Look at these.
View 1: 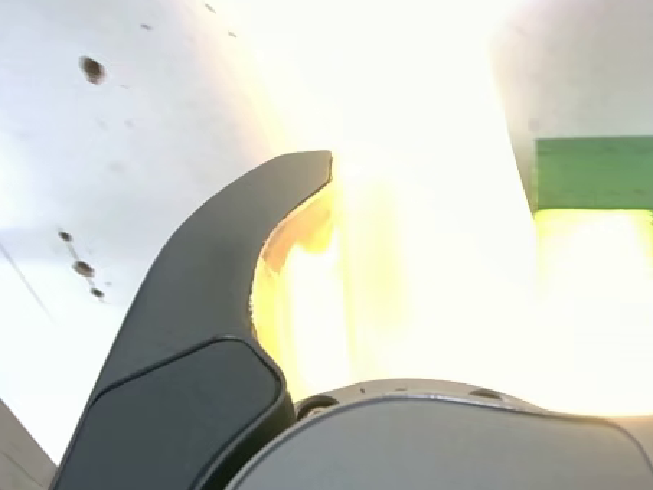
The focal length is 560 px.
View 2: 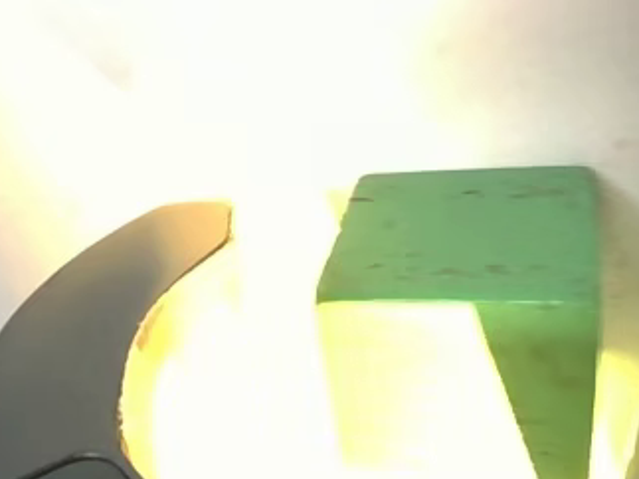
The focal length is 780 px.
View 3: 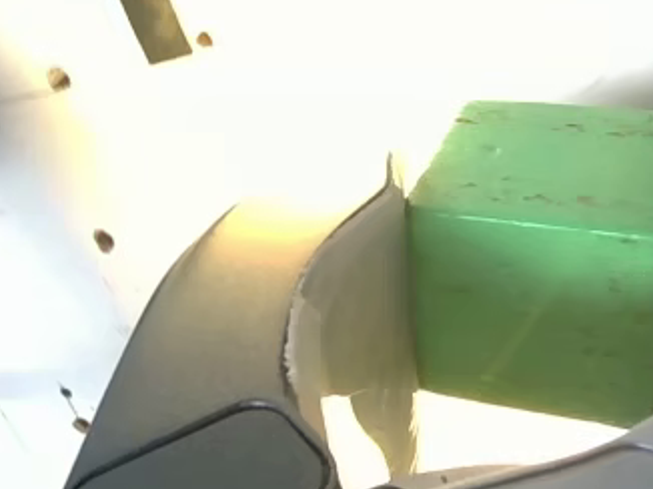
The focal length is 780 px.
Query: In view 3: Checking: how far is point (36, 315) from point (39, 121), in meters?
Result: 0.100
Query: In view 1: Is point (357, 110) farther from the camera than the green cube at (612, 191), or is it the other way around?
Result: point (357, 110)
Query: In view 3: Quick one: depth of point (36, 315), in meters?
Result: 0.366
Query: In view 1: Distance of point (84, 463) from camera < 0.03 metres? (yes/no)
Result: No
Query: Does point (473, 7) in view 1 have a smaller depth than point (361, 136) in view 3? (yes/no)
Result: Yes
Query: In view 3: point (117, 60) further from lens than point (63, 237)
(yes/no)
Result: No
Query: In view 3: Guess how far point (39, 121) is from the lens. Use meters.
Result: 0.306
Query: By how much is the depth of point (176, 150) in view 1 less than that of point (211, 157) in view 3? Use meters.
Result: 0.057
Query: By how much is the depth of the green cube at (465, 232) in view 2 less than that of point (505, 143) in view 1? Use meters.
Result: 0.062
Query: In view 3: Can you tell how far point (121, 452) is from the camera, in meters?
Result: 0.075
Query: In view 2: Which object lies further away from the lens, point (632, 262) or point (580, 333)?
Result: point (632, 262)
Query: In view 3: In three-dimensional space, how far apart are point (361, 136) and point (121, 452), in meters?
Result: 0.192
